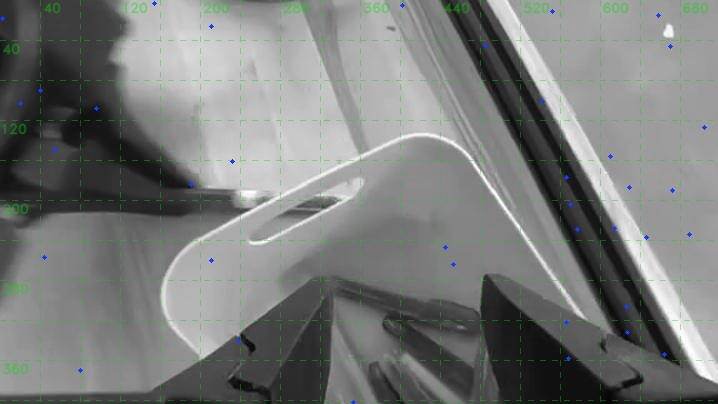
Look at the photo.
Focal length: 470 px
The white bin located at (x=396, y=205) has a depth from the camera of 258 mm.
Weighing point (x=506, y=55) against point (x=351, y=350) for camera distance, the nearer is point (x=351, y=350).
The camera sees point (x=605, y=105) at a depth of 1345 mm.
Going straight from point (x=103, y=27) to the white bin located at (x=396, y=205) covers 159 mm.
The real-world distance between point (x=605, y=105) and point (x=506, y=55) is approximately 1243 mm.
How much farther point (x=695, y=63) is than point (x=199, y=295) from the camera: 1211 mm.
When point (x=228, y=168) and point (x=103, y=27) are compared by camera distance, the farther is point (x=228, y=168).
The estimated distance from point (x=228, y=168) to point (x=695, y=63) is 1642 mm.
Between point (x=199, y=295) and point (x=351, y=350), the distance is 82 mm.
